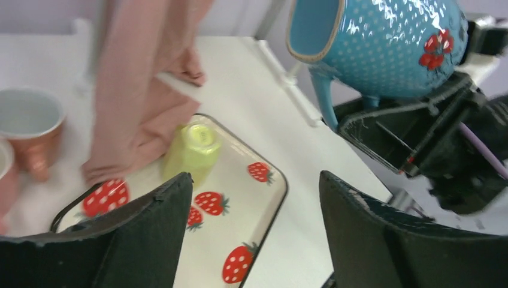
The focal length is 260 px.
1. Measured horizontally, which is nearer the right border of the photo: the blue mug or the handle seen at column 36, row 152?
the blue mug
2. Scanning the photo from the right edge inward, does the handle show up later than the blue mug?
yes
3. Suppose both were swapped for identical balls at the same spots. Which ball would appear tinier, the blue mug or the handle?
the handle
